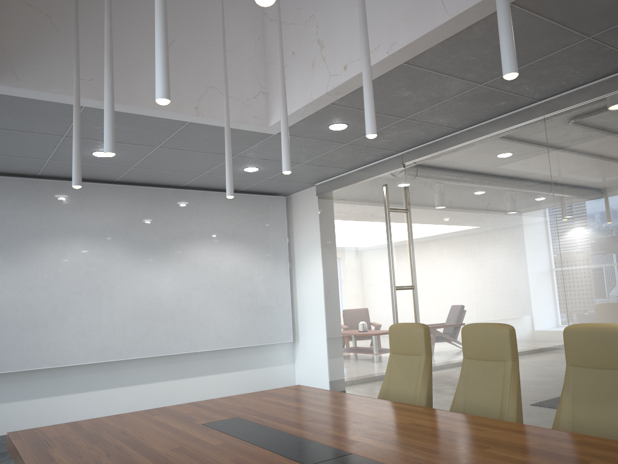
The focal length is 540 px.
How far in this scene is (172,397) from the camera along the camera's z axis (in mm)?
7922

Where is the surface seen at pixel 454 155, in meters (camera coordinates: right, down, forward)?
(1.73, -0.91, 6.37)

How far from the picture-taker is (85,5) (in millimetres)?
4759

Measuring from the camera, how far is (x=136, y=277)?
7.65m

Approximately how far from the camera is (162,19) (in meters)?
2.62

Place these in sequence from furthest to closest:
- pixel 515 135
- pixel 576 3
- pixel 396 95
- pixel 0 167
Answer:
1. pixel 0 167
2. pixel 515 135
3. pixel 396 95
4. pixel 576 3

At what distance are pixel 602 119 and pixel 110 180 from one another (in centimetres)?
618

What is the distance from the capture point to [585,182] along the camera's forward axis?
5.06m

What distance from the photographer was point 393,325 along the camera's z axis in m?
4.64

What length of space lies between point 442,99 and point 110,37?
3.11 meters

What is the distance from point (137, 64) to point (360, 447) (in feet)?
12.9

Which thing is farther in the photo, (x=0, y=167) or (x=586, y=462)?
(x=0, y=167)

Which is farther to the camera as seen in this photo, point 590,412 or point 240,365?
point 240,365

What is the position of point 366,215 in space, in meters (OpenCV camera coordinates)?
(0.82, -0.23, 7.66)

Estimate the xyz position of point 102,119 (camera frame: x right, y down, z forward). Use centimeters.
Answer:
(-201, -109, 523)

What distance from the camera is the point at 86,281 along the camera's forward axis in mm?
7264

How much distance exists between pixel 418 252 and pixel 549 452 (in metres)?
4.44

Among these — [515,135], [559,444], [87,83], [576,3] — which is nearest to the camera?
[559,444]

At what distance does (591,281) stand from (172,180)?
562 centimetres

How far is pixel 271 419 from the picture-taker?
3.45 meters

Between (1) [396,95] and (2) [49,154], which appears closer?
(1) [396,95]

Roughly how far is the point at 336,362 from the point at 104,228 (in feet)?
12.9

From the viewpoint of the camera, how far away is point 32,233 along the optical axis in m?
6.98
